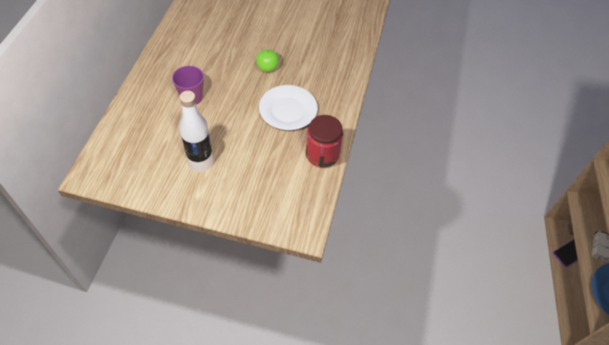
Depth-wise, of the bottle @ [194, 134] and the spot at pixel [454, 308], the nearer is the bottle @ [194, 134].
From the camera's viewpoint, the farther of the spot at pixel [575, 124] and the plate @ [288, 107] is the spot at pixel [575, 124].
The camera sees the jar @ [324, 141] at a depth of 120cm.
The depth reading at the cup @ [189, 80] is 138cm.
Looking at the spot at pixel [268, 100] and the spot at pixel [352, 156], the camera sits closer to the spot at pixel [268, 100].
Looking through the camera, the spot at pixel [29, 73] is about 126cm away.
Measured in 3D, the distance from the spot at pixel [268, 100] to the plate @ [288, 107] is 5cm.
